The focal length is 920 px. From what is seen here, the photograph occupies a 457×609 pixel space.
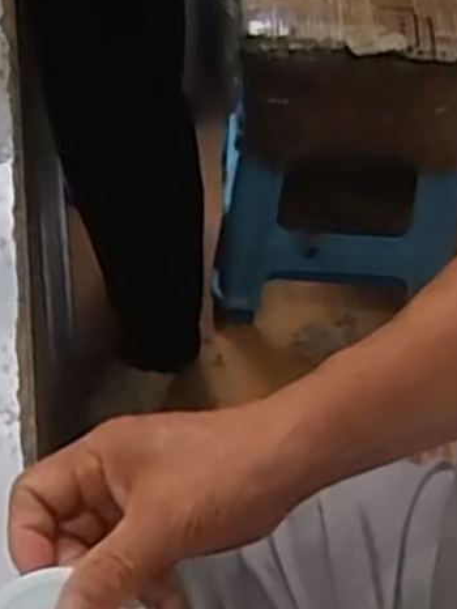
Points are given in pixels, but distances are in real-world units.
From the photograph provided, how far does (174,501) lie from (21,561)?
0.217ft

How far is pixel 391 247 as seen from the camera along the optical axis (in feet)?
4.318

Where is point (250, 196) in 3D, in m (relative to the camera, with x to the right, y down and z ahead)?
(0.031, -0.150, 1.276)

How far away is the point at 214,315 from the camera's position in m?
1.445

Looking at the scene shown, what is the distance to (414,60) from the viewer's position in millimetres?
1057

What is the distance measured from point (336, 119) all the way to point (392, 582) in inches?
28.84

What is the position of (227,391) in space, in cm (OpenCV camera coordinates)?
(0.0, 12.9, 139.5)

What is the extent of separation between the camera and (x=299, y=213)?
4.216ft

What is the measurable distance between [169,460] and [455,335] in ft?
0.466

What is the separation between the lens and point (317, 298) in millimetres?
1454

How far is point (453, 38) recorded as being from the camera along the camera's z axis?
3.456 ft

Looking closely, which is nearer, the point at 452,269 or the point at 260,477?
the point at 260,477

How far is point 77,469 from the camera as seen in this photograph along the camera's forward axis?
1.249ft

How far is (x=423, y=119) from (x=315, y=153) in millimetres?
150

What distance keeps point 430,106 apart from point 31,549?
2.915 feet

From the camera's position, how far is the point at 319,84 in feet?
3.591

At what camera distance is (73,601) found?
13.87 inches

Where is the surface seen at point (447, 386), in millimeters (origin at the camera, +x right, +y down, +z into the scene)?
(99, 37, 416)

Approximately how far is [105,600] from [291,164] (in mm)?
925
